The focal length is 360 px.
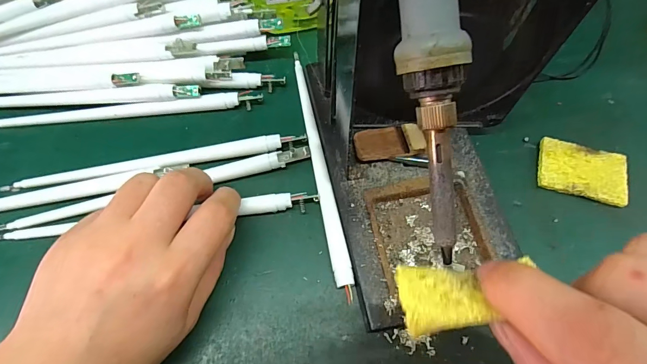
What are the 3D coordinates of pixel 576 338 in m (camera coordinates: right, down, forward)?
(0.062, 0.038, 0.088)

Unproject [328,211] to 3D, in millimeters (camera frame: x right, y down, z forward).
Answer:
(3, 19, 234)

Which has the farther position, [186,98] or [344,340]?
[186,98]

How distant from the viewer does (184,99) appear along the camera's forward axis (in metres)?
0.27

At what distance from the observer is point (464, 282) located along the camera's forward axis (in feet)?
0.42

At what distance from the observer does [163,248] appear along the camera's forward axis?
0.564 feet

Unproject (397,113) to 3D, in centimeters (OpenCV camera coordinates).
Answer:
(5.6, -5.2, 27.2)

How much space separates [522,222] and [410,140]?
89mm

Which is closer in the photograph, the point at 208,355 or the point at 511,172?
the point at 208,355

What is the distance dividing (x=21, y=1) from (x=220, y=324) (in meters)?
0.29

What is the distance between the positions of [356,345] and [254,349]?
58mm

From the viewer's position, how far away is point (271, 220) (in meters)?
0.24

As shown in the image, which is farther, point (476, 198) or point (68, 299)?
point (476, 198)

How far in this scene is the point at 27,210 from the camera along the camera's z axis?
238 mm

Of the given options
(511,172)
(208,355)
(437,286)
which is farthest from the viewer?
(511,172)

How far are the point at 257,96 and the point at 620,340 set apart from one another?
245mm

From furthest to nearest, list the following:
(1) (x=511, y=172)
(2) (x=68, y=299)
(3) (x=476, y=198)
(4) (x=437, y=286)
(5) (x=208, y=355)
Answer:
1. (1) (x=511, y=172)
2. (3) (x=476, y=198)
3. (5) (x=208, y=355)
4. (2) (x=68, y=299)
5. (4) (x=437, y=286)

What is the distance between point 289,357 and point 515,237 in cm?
15.4

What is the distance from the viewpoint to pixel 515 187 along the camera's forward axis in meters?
0.25

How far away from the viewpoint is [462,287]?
125 mm

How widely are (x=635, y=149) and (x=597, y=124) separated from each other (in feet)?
0.10

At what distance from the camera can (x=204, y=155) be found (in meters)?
0.25

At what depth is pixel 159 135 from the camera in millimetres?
265
